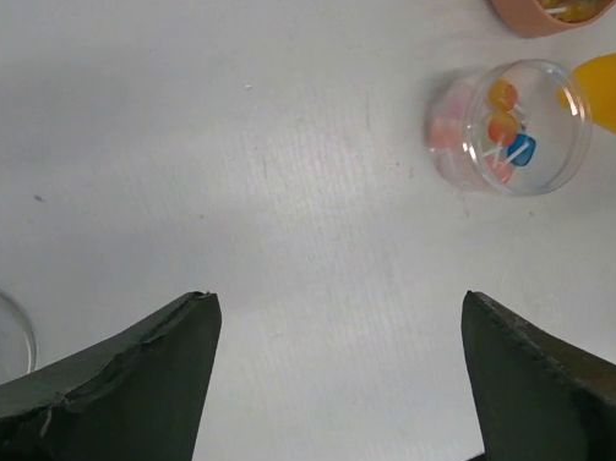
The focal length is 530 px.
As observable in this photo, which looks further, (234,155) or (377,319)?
(377,319)

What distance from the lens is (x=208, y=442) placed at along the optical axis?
0.349 m

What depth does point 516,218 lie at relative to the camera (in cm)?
38.4

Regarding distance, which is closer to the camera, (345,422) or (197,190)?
(197,190)

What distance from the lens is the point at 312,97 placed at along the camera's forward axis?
0.338 meters

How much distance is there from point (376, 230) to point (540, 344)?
10.38 inches

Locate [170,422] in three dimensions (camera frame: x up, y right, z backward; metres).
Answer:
(-0.040, -0.029, -0.112)

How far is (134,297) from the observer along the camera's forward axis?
0.327 meters

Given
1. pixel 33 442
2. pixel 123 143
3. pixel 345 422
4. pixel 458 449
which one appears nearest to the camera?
pixel 33 442

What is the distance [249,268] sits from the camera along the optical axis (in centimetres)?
34.2

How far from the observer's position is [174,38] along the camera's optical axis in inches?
12.43

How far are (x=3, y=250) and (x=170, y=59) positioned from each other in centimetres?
14.4

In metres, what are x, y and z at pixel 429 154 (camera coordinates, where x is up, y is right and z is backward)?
(0.052, 0.084, -0.362)

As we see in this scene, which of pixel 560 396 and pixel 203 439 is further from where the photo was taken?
pixel 203 439

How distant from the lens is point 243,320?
34.5 centimetres

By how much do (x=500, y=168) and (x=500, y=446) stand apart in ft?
0.875

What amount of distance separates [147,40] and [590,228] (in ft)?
1.125

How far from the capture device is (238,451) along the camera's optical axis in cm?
35.5

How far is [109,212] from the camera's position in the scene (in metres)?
0.319

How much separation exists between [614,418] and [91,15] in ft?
1.058

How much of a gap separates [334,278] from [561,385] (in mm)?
278

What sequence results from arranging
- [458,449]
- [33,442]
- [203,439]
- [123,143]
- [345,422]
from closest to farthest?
[33,442], [123,143], [203,439], [345,422], [458,449]

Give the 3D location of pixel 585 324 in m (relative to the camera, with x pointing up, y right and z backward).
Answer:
(-0.076, 0.224, -0.411)
